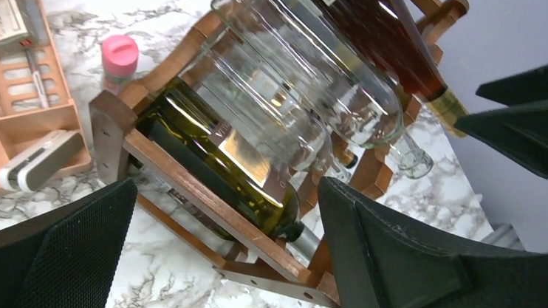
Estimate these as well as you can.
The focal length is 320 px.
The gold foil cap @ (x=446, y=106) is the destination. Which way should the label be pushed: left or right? Right.
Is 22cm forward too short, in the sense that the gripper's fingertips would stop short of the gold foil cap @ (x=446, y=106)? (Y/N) N.
